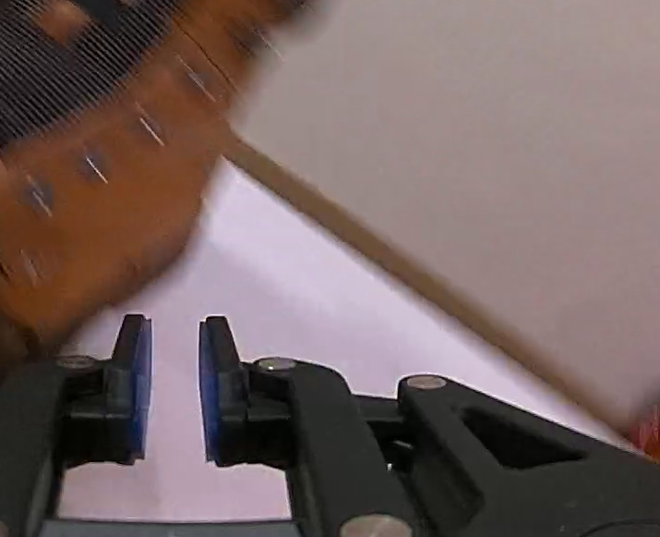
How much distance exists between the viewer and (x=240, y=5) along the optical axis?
204mm

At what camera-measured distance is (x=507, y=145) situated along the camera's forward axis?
1.691 m

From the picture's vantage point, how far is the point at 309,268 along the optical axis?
1.312 feet

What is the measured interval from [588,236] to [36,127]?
5.605ft

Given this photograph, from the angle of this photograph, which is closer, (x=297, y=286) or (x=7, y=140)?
(x=7, y=140)

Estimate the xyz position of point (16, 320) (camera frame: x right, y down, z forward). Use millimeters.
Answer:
(-93, 17, 191)

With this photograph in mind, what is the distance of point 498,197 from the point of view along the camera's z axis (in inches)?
69.20

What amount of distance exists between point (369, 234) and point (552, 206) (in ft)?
1.710

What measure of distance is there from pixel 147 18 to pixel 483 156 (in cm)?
159.7

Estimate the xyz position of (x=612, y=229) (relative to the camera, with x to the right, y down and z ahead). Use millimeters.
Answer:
(741, -79, 1683)

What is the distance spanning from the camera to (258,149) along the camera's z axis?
6.322ft

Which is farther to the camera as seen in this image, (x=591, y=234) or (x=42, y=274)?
(x=591, y=234)

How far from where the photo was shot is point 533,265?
1.809 metres

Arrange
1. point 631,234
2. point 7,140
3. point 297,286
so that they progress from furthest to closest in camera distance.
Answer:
1. point 631,234
2. point 297,286
3. point 7,140

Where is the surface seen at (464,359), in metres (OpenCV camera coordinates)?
(0.083, 0.055, 0.411)

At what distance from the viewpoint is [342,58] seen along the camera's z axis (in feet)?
5.663

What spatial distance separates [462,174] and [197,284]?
1511 millimetres

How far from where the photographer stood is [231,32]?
8.11 inches

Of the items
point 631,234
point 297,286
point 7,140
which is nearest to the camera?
point 7,140

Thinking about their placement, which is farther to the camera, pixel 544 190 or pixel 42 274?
pixel 544 190

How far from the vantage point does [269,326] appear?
340 mm

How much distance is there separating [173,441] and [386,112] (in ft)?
5.211

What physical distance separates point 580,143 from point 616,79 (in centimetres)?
18.6
